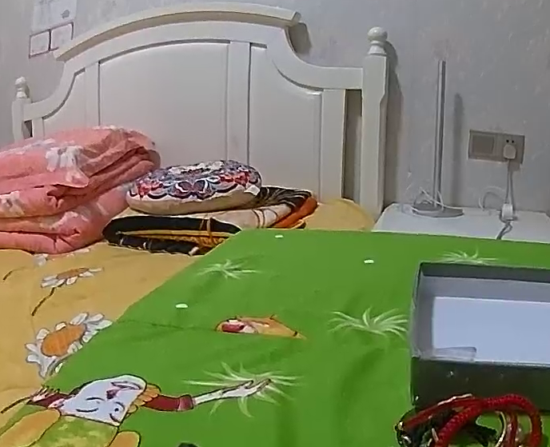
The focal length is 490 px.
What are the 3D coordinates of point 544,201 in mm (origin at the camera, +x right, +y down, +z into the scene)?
(845, -94, 1411)

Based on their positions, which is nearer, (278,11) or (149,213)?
(149,213)

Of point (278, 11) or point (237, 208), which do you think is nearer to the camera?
point (237, 208)

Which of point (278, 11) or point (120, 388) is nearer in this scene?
point (120, 388)

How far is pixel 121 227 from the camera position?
132.5 cm

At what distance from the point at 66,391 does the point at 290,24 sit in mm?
1448

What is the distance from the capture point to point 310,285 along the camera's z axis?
0.46 m

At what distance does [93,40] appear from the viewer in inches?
68.93

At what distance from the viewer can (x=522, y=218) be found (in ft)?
4.34

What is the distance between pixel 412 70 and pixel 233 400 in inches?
54.70

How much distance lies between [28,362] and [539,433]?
0.74m

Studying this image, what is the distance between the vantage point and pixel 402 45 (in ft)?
4.79

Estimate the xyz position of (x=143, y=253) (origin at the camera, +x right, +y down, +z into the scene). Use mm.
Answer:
(-342, 65, 1247)

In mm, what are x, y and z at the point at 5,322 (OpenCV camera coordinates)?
(-548, 161, 866)

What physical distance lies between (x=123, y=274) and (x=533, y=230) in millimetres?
1039

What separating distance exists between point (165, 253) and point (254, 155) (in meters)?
0.56

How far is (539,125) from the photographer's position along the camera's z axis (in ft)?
4.50

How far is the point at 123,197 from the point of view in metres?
1.48

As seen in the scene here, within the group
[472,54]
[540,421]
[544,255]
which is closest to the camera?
[540,421]

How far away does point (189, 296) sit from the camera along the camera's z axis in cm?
44.9

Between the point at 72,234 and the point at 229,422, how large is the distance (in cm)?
120.6

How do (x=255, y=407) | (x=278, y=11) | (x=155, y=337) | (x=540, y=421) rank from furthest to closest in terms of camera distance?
(x=278, y=11)
(x=155, y=337)
(x=255, y=407)
(x=540, y=421)

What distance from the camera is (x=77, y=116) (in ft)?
6.09
